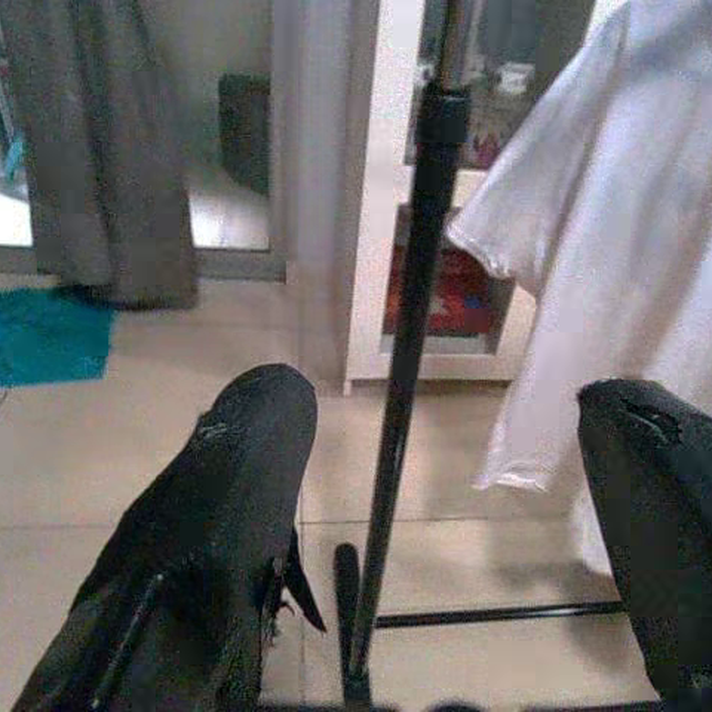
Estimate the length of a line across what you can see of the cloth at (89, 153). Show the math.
True size ~ 24.5 cm
Opposite edges: (25, 163), (178, 141)
Size in the image = sqrt((178 - 25)**2 + (163 - 141)**2) = 155 px
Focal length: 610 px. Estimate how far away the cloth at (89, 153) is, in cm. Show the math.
Depth = focal length * true size / size in the image = 610 * 24.5 / 155 = 96.4 cm
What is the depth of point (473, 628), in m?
0.82
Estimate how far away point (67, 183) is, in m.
0.99
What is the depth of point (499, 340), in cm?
115.3
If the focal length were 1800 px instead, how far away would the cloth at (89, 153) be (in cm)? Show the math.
Depth = focal length * true size / size in the image = 1800 * 24.5 / 155 = 284.5 cm
